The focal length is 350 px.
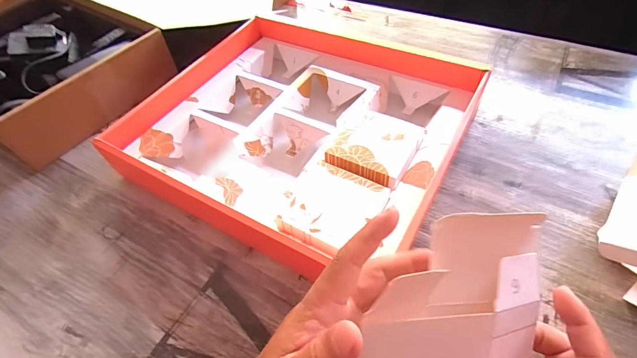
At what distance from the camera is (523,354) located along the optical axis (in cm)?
23.8

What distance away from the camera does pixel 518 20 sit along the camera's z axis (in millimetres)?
1439

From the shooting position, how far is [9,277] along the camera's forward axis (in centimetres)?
40.0

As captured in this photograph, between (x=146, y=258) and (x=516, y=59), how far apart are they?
604mm

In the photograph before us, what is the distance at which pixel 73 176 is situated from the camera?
1.575 feet

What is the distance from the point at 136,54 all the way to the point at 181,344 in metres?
0.42

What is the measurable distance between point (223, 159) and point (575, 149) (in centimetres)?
43.4

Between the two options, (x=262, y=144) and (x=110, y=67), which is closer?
(x=262, y=144)

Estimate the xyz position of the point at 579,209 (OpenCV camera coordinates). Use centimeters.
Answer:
(28.7, 3.3, 39.1)

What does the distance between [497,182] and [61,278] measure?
51.1cm

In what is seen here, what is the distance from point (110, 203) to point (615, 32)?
1.33 meters

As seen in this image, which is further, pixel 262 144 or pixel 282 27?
pixel 282 27

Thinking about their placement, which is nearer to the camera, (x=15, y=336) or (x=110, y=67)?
(x=15, y=336)

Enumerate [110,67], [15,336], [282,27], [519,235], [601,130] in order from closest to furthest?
1. [519,235]
2. [15,336]
3. [601,130]
4. [110,67]
5. [282,27]

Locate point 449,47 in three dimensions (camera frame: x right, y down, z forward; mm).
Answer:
(216, -218, 589)

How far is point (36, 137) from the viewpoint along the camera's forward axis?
0.46 m

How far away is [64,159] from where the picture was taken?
19.70 inches

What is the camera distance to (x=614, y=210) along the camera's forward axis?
332 mm

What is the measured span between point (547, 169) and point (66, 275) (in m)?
0.57

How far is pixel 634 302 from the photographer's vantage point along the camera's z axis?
32.5 centimetres

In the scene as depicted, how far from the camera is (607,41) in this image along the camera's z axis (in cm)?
104.6

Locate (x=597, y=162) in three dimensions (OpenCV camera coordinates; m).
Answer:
(0.334, -0.020, 0.425)

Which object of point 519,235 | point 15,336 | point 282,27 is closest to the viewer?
point 519,235
